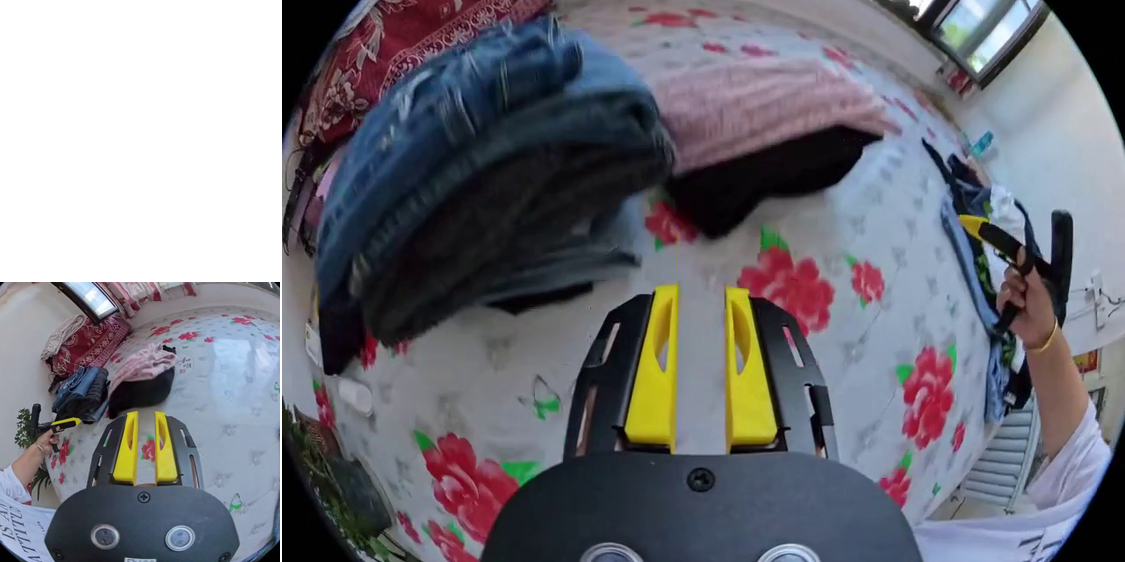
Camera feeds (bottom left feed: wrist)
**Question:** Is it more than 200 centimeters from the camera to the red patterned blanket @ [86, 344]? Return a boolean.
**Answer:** false

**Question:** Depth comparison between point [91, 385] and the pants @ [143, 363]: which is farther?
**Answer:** point [91, 385]

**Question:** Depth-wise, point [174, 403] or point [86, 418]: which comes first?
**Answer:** point [174, 403]

